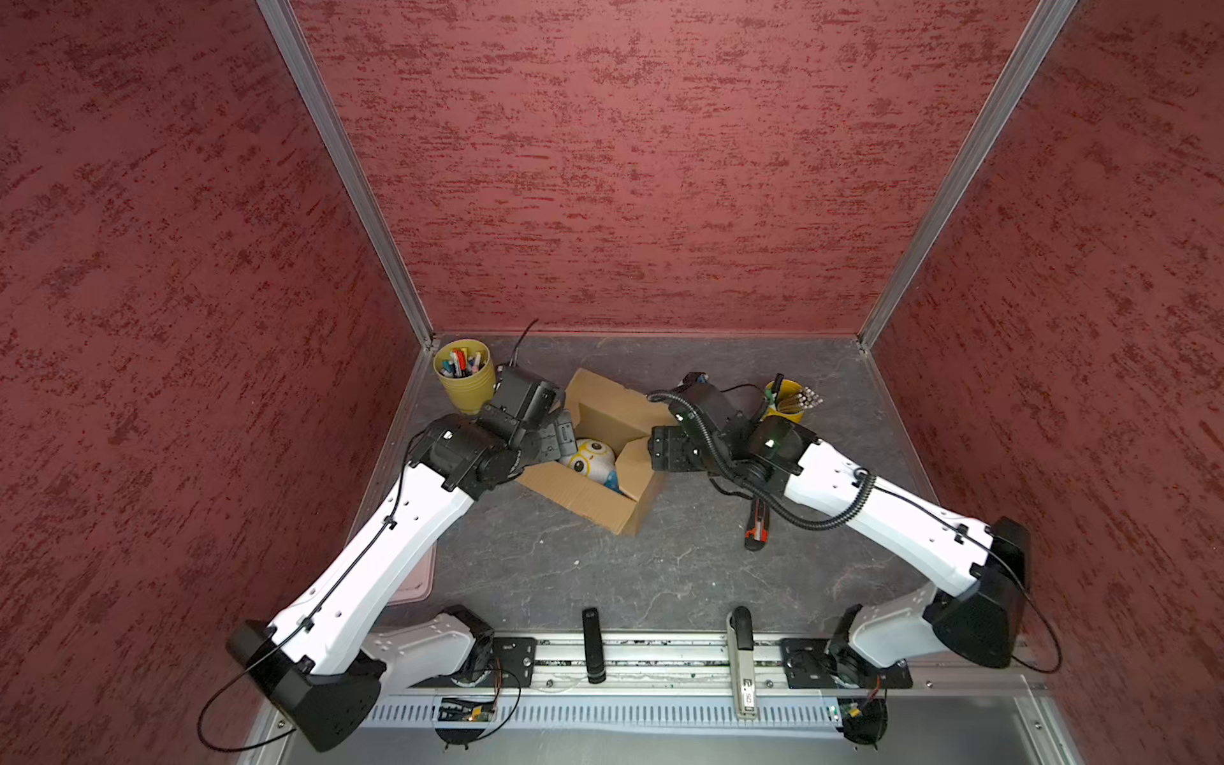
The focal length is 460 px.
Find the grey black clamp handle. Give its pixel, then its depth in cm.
(740, 632), 74.2 cm
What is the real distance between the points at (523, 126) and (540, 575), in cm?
82.5
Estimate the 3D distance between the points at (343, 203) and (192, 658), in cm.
78.1
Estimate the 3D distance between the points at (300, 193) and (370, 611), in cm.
72.8
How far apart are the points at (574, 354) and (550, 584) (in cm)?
56.6
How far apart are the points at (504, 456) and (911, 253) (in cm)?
101.8
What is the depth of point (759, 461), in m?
0.508
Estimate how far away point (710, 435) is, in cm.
55.2
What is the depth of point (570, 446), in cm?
65.6
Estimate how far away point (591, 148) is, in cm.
87.5
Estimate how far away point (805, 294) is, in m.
1.161
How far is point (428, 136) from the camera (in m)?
0.869
